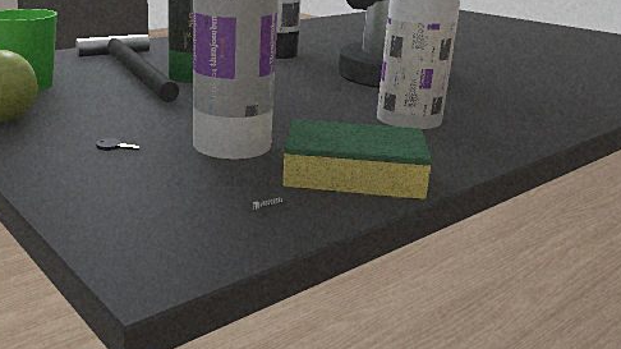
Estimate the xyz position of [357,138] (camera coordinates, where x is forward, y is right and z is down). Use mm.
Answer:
(540, 38, -30)

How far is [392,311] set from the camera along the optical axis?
1.958m

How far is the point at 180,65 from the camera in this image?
79.4cm

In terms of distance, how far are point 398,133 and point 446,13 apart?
16.0cm

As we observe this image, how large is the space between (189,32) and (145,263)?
44.7cm

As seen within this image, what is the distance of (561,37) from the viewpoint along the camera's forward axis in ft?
3.951

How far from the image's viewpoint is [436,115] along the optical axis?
2.259 ft

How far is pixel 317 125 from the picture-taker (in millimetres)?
564

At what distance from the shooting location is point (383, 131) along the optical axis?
56.2 cm

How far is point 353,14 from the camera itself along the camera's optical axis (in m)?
1.360

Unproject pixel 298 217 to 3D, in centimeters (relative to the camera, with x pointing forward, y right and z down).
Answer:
(47.7, -0.9, 3.3)

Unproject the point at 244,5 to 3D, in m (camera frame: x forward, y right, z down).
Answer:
(0.521, -0.055, -0.142)

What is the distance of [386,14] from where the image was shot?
2.678 ft

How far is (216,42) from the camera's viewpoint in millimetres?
533
